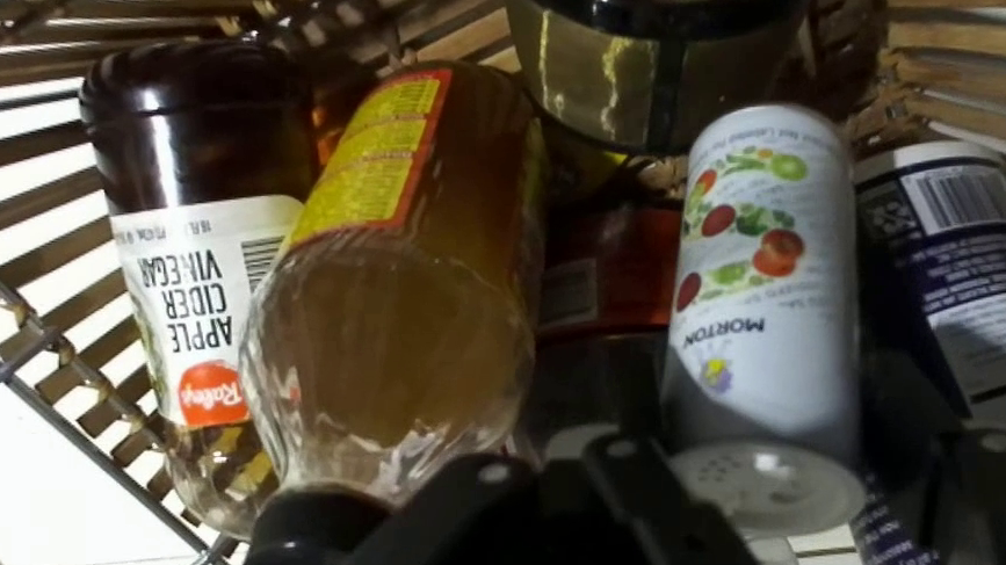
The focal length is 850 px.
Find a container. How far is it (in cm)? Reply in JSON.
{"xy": [762, 333], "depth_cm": 16.2}
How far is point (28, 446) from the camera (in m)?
0.399
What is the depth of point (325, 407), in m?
0.185
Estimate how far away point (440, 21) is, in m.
0.288
